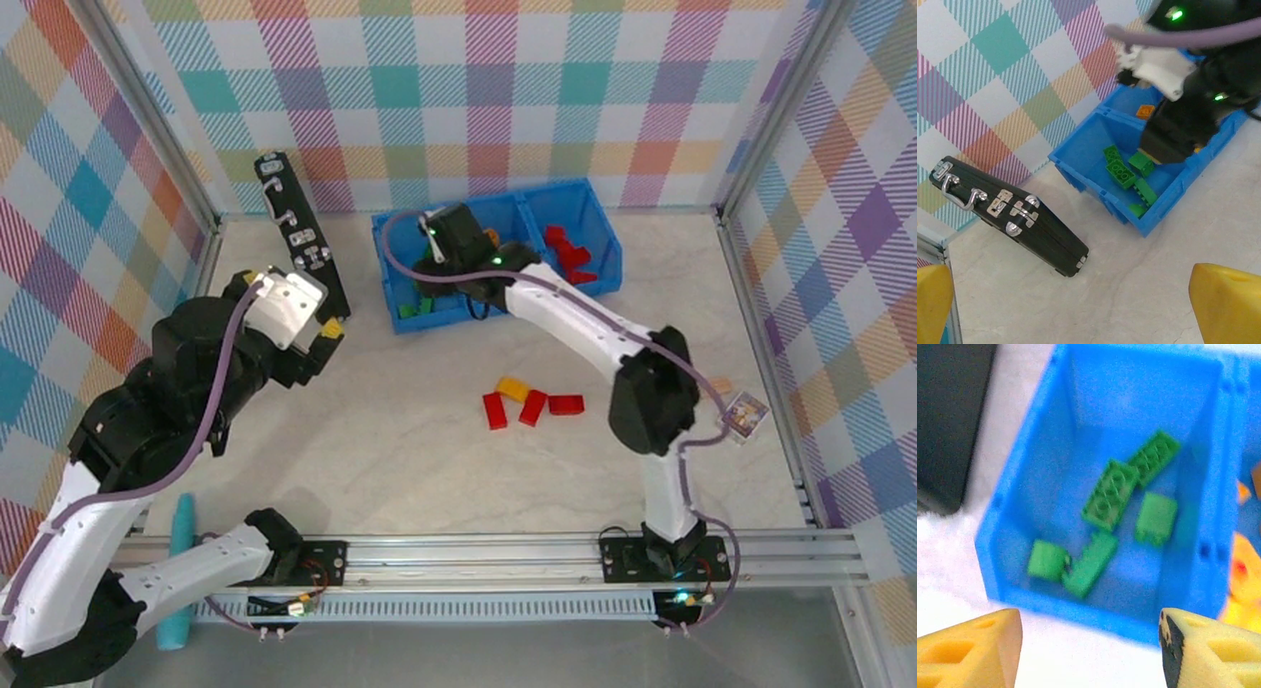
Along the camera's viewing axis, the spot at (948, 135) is 23.7 inches out.
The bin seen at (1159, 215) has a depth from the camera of 19.6 inches.
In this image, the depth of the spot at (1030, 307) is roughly 20.5 inches.
